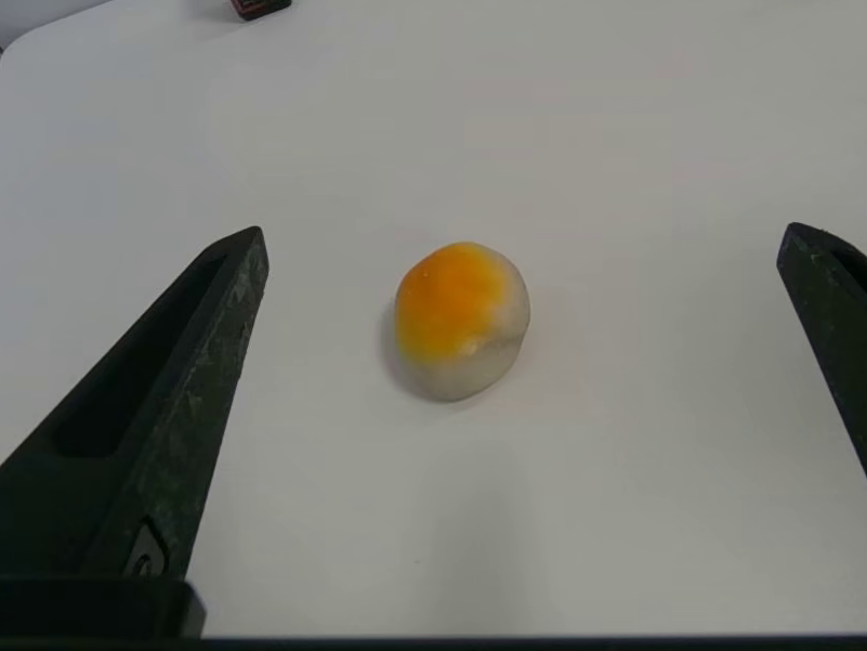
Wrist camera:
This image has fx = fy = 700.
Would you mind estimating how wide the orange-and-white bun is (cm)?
In reality, the orange-and-white bun is 5.7cm wide.
